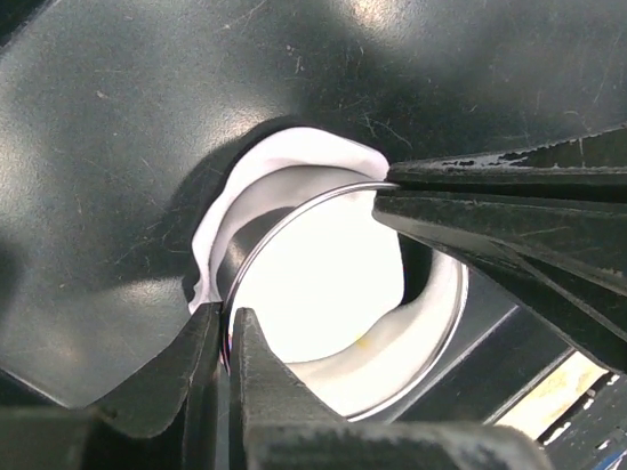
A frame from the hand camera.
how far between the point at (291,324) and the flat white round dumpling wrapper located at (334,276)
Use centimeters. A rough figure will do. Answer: About 2 cm apart.
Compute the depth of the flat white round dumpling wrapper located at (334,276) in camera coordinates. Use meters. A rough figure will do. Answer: 0.17 m from the camera.
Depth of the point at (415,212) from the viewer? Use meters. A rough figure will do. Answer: Approximately 0.14 m.
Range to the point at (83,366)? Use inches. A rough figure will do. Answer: Close to 6 in.
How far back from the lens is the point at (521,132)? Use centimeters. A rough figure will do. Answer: It's roughly 20 cm from the lens.
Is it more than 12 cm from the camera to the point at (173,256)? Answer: Yes
